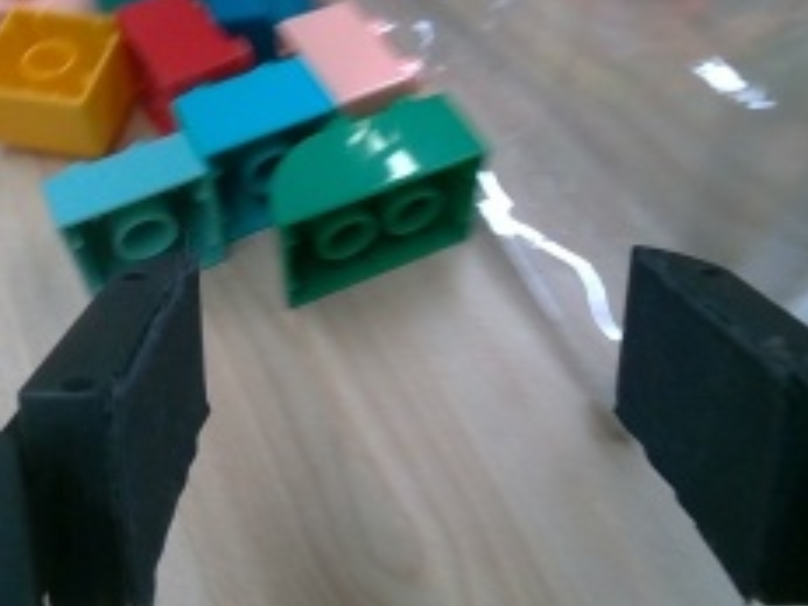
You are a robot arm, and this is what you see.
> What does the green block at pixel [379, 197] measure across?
0.046 m
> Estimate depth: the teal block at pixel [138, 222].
0.158 m
